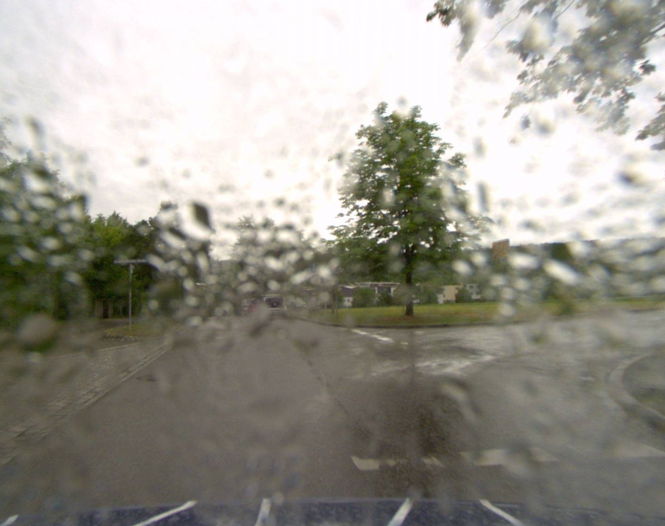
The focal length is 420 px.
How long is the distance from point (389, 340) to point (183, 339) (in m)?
7.65

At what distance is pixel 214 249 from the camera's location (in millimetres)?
25816

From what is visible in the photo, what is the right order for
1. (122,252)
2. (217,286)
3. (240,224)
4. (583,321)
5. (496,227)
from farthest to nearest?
(217,286) > (240,224) > (122,252) > (496,227) > (583,321)

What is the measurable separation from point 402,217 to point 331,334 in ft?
23.1

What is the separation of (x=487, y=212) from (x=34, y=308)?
18.9 m

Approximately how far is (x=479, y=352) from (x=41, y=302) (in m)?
19.1

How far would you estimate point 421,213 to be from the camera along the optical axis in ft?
55.5

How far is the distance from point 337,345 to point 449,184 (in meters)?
10.4

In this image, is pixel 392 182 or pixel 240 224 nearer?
pixel 392 182

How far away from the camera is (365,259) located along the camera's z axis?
706 inches

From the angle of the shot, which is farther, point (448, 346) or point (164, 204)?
point (164, 204)

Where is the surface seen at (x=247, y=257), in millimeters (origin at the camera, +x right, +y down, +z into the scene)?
(-9399, -557, 44424)

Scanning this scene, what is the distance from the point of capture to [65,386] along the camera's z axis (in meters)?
6.91

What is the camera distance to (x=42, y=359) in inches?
428

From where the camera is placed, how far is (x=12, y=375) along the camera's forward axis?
8.30 meters

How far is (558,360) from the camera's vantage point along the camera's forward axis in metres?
9.23

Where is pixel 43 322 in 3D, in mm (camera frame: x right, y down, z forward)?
(-15482, 3140, 20282)

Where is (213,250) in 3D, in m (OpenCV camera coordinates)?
(-7.60, -0.78, 25.64)

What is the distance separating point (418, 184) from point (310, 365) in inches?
398

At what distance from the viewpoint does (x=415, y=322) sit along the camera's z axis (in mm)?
18009

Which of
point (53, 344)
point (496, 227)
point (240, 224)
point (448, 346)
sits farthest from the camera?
point (240, 224)

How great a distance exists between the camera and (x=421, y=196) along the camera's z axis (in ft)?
58.4

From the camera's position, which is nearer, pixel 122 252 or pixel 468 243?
pixel 468 243
